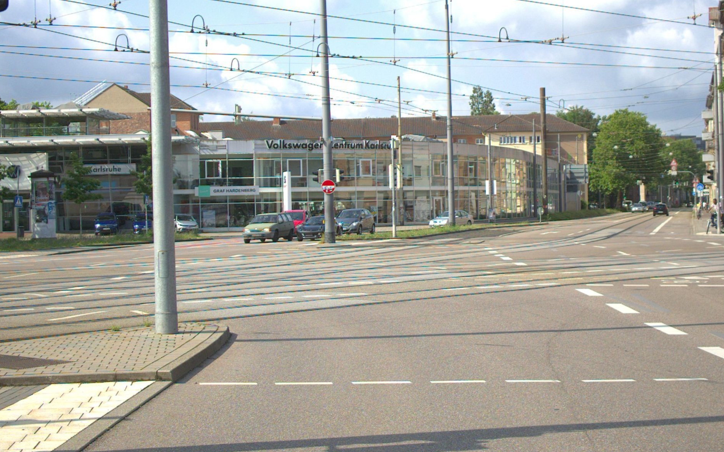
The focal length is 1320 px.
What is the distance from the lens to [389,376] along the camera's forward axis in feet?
40.9

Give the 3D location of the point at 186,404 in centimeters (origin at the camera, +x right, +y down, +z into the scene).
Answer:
(-142, 144, 1070)

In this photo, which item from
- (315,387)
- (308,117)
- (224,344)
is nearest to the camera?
(315,387)

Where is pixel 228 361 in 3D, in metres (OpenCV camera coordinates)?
(-1.37, 1.39, 13.58)

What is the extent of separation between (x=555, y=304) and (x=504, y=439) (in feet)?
39.7

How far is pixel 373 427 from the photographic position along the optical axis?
9564mm

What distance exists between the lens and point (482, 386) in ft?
39.0

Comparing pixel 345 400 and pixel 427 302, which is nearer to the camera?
pixel 345 400

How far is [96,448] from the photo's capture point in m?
8.61

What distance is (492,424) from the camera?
9.70 m

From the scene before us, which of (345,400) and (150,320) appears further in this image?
(150,320)

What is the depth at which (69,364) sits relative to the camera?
40.9ft

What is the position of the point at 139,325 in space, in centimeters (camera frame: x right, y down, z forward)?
(-301, 134, 1784)

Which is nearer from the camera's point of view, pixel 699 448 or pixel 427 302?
pixel 699 448

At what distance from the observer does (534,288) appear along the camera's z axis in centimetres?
2440

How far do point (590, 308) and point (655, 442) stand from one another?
11337mm

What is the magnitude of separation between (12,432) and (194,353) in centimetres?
416

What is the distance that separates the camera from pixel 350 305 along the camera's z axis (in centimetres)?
2080

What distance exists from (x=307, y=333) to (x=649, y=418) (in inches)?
283

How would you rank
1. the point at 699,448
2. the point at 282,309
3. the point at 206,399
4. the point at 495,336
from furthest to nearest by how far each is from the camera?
the point at 282,309 → the point at 495,336 → the point at 206,399 → the point at 699,448

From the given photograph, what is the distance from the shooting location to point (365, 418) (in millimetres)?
9936

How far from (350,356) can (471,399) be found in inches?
135

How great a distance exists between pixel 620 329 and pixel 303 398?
747cm
